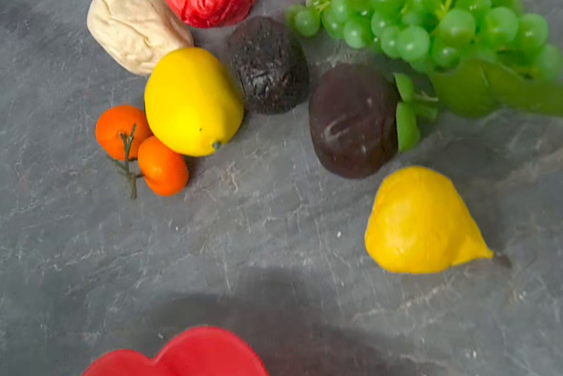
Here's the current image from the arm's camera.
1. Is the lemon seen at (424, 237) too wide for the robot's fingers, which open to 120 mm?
no
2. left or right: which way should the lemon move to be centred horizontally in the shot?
left
